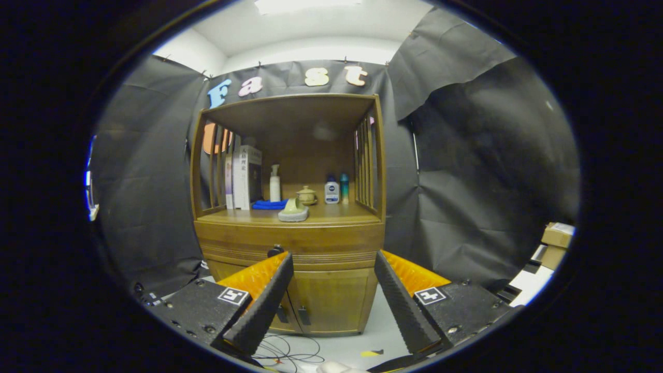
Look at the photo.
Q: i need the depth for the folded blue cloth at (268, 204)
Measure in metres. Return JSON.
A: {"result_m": 0.578}
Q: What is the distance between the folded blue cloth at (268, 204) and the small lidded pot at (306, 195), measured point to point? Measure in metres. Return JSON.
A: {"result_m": 0.161}
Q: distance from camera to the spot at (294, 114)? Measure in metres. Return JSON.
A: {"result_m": 0.502}
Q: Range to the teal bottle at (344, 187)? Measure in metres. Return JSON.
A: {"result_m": 0.730}
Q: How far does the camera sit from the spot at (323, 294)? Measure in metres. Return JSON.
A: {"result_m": 0.393}
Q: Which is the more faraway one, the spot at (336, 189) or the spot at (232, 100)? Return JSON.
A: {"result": "spot at (232, 100)"}
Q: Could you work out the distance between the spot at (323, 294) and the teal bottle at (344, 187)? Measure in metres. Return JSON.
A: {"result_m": 0.499}
